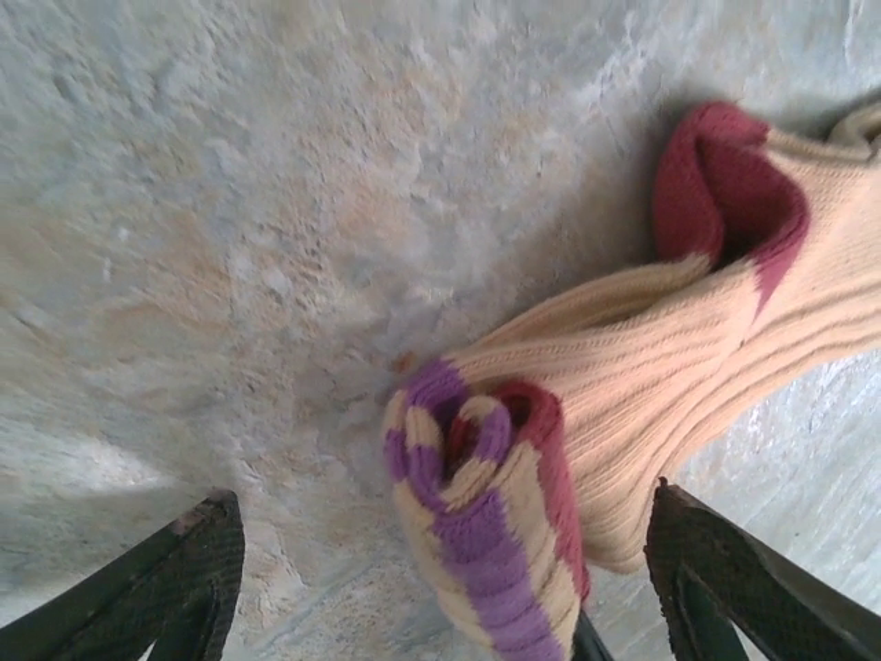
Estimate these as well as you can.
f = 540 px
Report fingertip-to-sock near x=653, y=354 range. 52 millimeters
